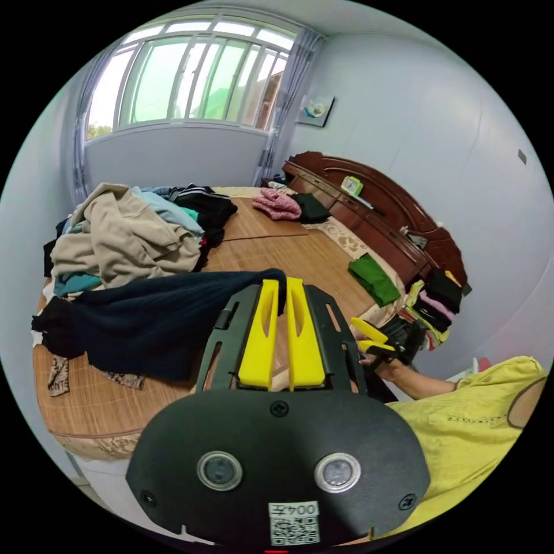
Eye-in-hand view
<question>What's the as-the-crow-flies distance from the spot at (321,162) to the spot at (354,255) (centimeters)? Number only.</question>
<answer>155.3</answer>
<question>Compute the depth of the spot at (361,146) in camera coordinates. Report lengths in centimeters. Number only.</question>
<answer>144.8</answer>
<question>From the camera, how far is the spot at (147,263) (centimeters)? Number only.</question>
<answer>56.1</answer>
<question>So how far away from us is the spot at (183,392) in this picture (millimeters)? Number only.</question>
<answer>446</answer>
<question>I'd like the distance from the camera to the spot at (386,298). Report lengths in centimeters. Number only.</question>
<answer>111.4</answer>
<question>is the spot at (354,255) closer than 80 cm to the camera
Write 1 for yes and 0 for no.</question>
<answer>0</answer>
